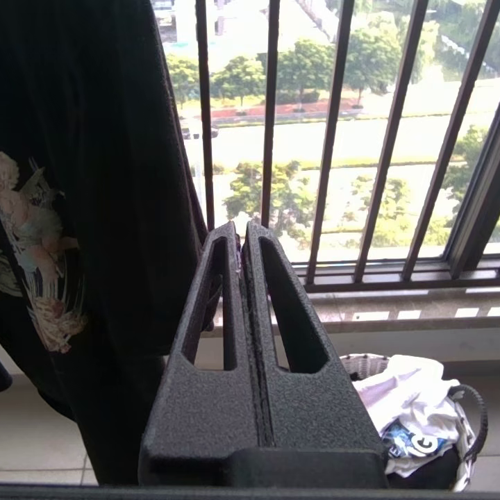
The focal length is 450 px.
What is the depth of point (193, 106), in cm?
90.8
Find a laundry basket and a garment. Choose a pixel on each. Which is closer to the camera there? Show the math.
Laundry basket: at (364, 365), depth ≈ 101.1 cm
Garment: at (404, 393), depth ≈ 91.7 cm
Depths: 91.7 < 101.1
Closer to the camera: garment
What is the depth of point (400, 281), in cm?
117.8
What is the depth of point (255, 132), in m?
0.947
